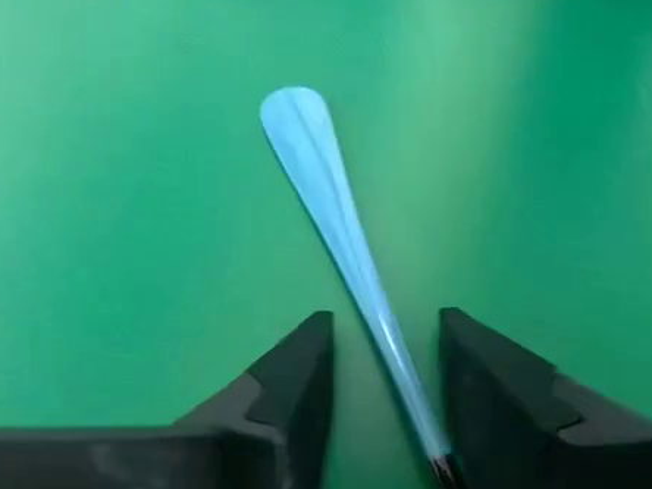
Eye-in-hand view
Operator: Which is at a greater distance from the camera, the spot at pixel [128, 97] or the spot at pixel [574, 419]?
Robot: Of the spot at pixel [128, 97] and the spot at pixel [574, 419], the one sitting further away is the spot at pixel [128, 97].
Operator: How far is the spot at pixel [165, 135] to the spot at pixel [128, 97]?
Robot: The spot at pixel [165, 135] and the spot at pixel [128, 97] sit about 14 millimetres from each other.
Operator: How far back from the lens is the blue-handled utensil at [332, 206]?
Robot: The depth of the blue-handled utensil at [332, 206] is 110 millimetres.
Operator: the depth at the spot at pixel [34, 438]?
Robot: Measured from the camera, the spot at pixel [34, 438] is 36 millimetres away.
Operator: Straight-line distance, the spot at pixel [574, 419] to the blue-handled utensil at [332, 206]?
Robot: The direct distance between the spot at pixel [574, 419] and the blue-handled utensil at [332, 206] works out to 68 millimetres.
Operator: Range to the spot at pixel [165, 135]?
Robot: The photo places the spot at pixel [165, 135] at a depth of 117 millimetres.
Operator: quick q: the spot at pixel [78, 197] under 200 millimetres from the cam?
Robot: Yes.
